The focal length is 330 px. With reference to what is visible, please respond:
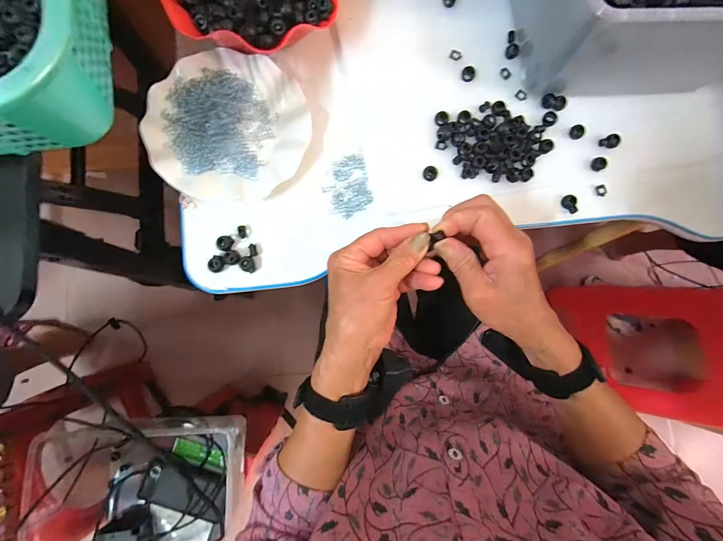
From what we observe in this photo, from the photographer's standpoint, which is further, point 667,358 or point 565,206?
point 667,358

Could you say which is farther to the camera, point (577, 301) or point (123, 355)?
point (577, 301)

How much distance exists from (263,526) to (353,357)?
17.2 centimetres

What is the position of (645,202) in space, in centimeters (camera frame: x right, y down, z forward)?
(44.4, -10.7, 51.0)

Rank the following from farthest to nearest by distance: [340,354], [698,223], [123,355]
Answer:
[123,355], [698,223], [340,354]

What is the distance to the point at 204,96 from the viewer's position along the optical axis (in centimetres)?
37.1

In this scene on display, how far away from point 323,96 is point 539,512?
47.5 centimetres

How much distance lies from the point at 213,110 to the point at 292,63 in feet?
0.395

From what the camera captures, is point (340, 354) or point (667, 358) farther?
point (667, 358)

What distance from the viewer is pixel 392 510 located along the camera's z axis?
266mm

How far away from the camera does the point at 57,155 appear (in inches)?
16.17

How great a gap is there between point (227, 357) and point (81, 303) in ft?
1.676

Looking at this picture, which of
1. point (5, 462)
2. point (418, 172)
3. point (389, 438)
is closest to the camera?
point (389, 438)

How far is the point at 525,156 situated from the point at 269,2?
0.337 meters

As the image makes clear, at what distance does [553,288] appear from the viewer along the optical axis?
1.370 metres

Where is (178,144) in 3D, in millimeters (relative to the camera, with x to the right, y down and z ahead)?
(-212, -146, 376)

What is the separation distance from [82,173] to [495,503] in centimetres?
60.0

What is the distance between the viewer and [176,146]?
0.375 meters

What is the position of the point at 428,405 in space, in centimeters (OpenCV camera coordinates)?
(7.9, 15.8, 38.2)

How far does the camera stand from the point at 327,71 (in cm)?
41.6

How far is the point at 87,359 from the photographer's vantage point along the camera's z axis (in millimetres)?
874

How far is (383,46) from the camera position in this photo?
1.401 feet

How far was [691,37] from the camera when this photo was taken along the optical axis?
40.4 cm
